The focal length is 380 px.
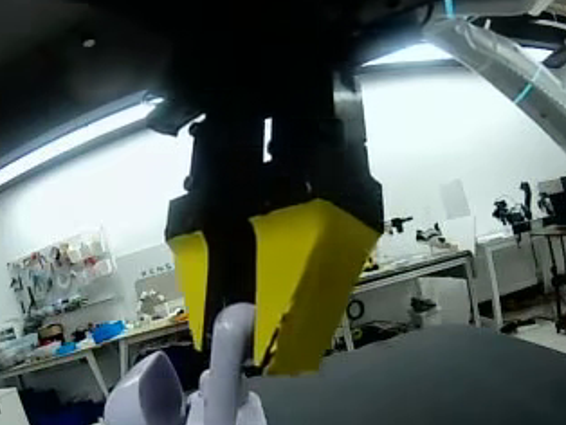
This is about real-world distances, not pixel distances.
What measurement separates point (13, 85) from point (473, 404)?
3.860 m

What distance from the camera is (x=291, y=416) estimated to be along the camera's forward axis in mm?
440

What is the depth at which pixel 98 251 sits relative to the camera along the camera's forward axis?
3.076m

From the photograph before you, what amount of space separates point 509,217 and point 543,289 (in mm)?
1132

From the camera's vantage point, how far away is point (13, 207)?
320.0 centimetres

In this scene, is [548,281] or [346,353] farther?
[548,281]

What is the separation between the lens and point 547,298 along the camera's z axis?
9.938 feet

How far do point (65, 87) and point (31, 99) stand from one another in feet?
1.212

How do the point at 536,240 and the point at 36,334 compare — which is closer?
the point at 36,334

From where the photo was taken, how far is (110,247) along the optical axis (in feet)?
10.281

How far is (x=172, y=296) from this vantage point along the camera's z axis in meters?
3.025

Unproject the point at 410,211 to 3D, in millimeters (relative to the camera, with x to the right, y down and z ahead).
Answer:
(1089, -50, 3169)

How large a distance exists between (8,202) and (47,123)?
1073mm

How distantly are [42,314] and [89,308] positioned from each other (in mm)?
516

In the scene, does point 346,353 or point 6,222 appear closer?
point 346,353

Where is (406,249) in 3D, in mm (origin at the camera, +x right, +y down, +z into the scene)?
(977, 252, 2905)

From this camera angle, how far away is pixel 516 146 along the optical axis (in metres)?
3.364

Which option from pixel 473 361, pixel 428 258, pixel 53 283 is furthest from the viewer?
pixel 53 283

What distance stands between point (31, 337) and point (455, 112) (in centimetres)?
448.4

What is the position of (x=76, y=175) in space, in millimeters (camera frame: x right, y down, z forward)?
(-1929, -449, 3274)

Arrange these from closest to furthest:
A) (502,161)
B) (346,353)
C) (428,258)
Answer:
(346,353) < (428,258) < (502,161)

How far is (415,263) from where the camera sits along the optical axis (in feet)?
7.515

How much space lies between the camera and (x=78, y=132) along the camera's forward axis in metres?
2.790
